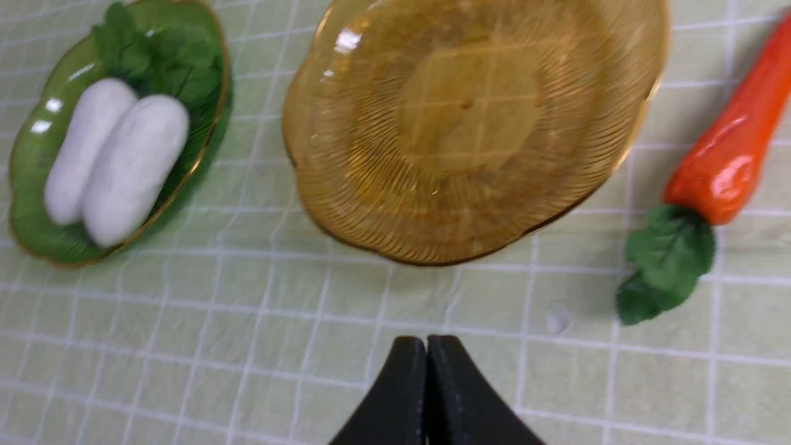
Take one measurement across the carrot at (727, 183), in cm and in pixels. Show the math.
Real size ≈ 3.7 cm
Edge pixels: (687, 155), (749, 199)
Size in the image = sqrt((749 - 687)^2 + (199 - 155)^2) = 76 px
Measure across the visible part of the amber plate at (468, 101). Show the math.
Real size ≈ 23.9 cm
Edge pixels: (283, 132), (637, 132)
Size in the image = 637 - 283 = 354 px
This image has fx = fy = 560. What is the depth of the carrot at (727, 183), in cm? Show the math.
Distance = focal length * real size / size in the image = 560 * 3.7 / 76 = 27.3 cm
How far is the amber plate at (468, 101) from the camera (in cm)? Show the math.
Distance = focal length * real size / size in the image = 560 * 23.9 / 354 = 37.8 cm
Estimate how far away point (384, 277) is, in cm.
38.3
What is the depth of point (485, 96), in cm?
39.9
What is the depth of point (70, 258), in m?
0.486
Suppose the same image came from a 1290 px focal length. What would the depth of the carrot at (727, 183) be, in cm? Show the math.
Distance = focal length * real size / size in the image = 1290 * 3.7 / 76 = 62.8 cm
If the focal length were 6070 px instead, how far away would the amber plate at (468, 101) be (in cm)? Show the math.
Distance = focal length * real size / size in the image = 6070 * 23.9 / 354 = 409.8 cm
